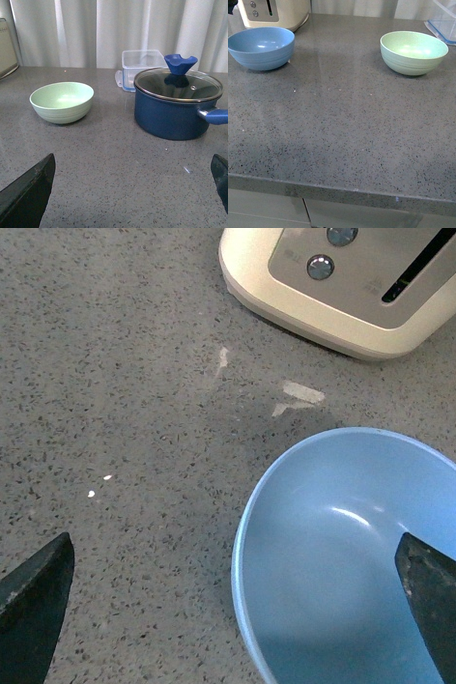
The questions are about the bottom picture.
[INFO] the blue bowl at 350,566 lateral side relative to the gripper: right
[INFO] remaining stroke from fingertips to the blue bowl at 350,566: 7.5 centimeters
